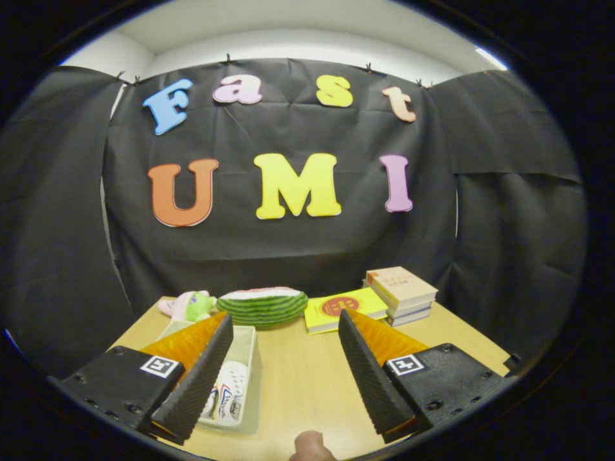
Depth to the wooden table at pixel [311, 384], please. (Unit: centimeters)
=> 35.1 cm.
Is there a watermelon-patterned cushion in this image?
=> Yep.
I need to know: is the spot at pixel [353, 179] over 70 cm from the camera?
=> Yep.
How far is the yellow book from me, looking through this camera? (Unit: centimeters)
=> 68.7 cm.
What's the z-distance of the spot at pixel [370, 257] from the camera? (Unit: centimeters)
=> 95.5 cm.
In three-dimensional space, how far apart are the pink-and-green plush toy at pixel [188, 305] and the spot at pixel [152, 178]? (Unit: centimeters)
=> 67.2 cm.
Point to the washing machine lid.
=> Not in frame.
